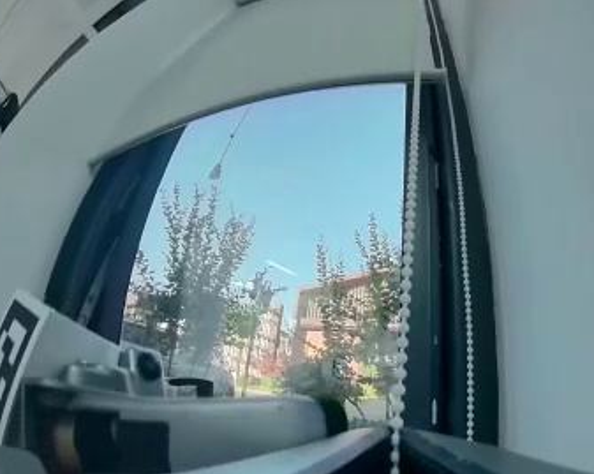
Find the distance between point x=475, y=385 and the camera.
about 14.5 cm
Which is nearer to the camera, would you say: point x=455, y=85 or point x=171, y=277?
point x=455, y=85
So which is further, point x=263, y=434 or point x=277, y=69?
point x=277, y=69
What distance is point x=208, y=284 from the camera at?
about 51.5 cm
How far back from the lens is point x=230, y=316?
about 46.4 cm
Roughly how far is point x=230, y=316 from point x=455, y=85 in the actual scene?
about 50.7 cm
